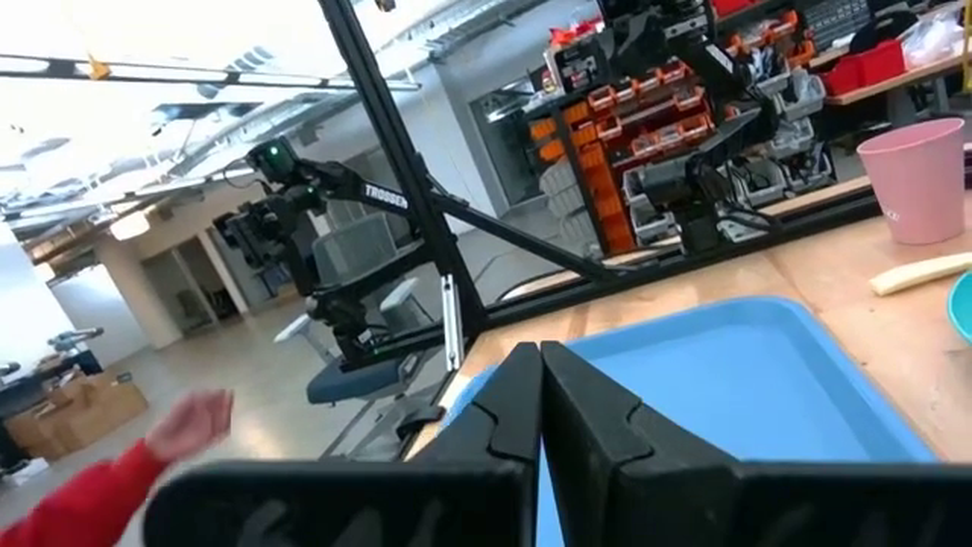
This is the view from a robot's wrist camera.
Gripper needs to face the tray at pixel x=714, y=373. What's the shift across and up/down? (in centimetres) Answer in a sentence. Answer: The gripper is lined up with the tray at pixel x=714, y=373 once it moves 18.7 cm right and 17.6 cm down.
